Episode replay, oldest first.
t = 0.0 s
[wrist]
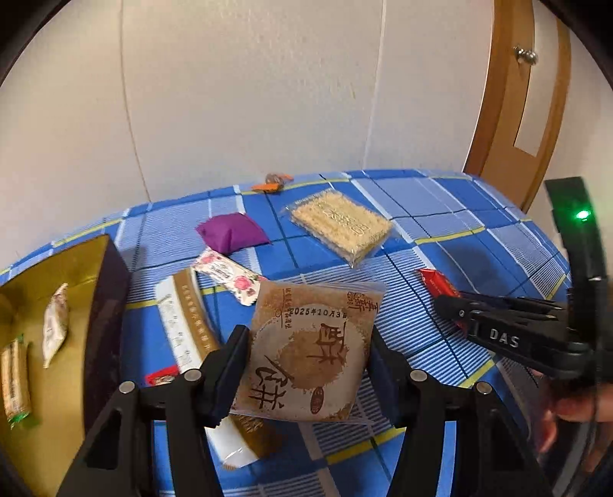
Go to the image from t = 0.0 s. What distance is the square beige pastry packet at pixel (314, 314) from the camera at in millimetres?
110 mm.
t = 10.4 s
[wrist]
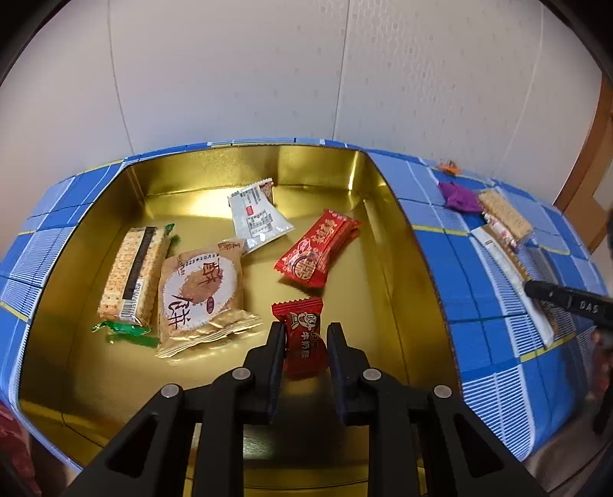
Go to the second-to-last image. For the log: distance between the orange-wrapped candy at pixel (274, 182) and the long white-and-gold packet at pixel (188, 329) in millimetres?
223 mm.
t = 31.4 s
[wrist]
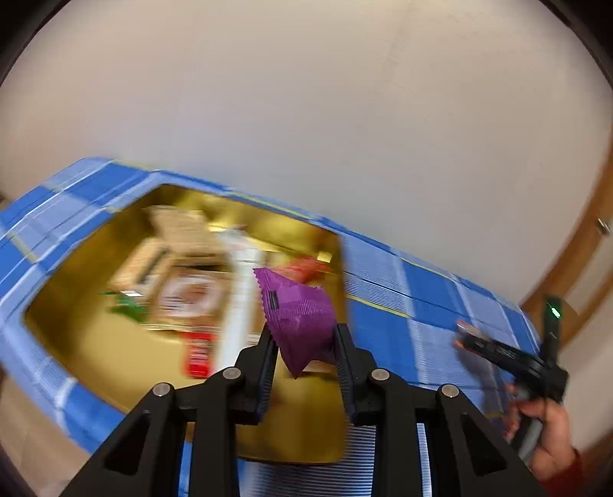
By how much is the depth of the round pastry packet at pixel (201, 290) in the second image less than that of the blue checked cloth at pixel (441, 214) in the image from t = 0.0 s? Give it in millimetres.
165 mm.
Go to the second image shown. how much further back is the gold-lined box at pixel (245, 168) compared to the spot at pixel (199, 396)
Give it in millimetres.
166 mm.
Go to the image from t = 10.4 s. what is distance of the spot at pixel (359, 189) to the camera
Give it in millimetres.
240 mm.
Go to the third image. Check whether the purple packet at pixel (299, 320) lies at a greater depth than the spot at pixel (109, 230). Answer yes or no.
No.
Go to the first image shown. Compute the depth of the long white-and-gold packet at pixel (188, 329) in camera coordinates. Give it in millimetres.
158 mm.
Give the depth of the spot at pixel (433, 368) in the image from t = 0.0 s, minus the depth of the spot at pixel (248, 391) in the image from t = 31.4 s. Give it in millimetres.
81 mm.
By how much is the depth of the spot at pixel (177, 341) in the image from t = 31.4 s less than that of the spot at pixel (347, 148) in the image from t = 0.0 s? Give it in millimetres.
204 mm.
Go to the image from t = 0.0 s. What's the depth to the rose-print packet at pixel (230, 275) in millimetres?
191 mm.
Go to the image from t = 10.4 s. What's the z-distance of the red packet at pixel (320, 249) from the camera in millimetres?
166 mm.
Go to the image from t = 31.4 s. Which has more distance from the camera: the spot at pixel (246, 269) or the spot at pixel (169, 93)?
The spot at pixel (169, 93).
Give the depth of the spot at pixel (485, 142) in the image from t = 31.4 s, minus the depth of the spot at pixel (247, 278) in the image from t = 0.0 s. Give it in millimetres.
143 mm.
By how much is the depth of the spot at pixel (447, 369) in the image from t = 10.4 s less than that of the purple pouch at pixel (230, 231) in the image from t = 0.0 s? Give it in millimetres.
118 mm.
